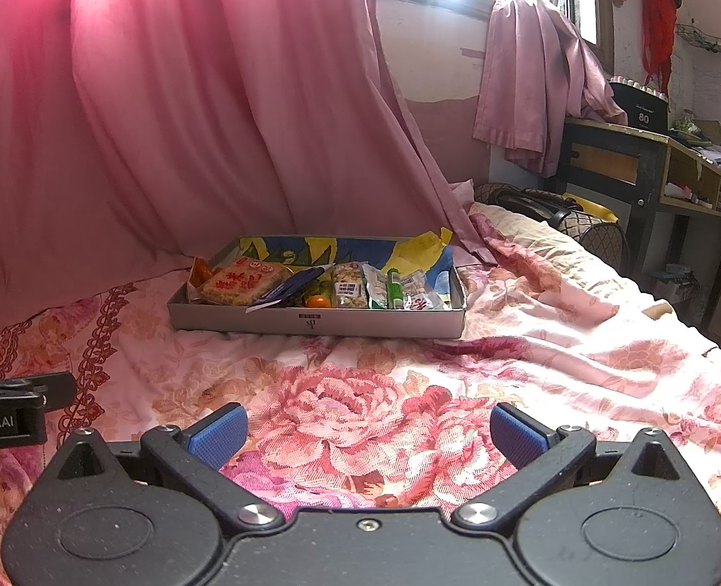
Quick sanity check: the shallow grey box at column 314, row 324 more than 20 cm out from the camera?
Yes.
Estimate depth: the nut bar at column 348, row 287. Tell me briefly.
The camera is 45.0 cm from the nut bar at column 348, row 287.
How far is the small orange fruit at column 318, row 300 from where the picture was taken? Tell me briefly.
Around 41.6 cm.
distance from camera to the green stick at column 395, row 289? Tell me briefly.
I'd estimate 46.6 cm.
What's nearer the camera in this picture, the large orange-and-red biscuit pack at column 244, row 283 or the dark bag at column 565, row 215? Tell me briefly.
Closer: the large orange-and-red biscuit pack
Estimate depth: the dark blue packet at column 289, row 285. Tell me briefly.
Roughly 45.1 cm.
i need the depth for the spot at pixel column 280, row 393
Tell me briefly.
It's 34.1 cm away.
